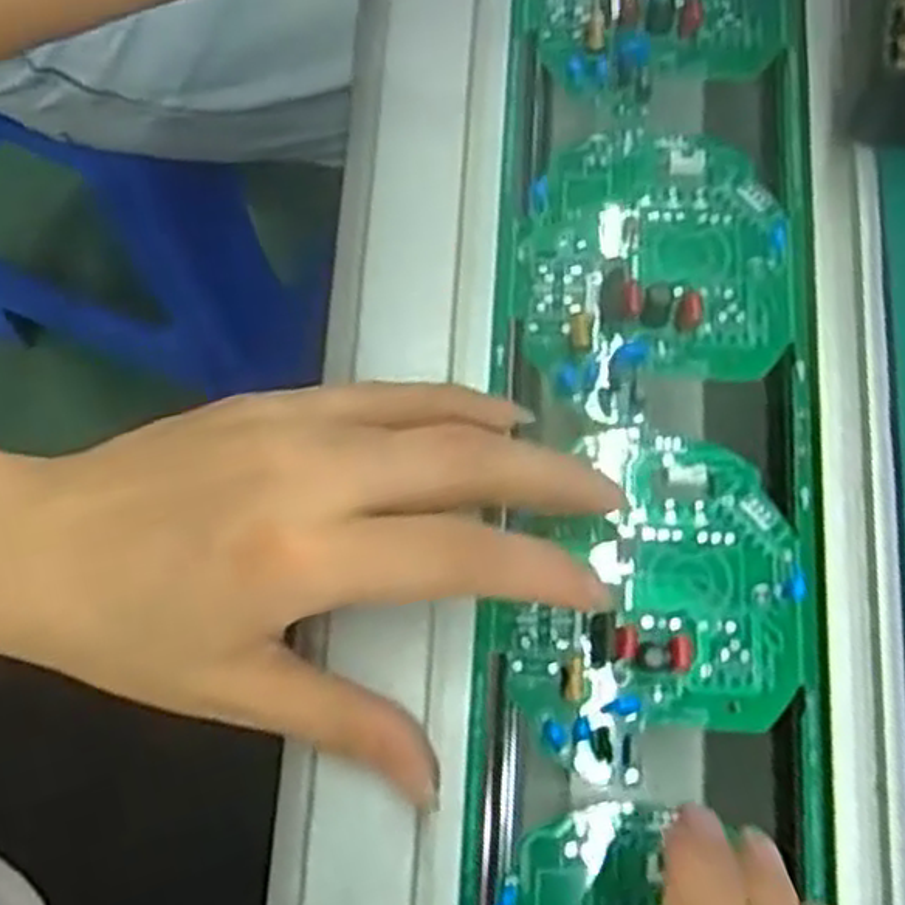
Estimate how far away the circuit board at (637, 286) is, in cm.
31.6
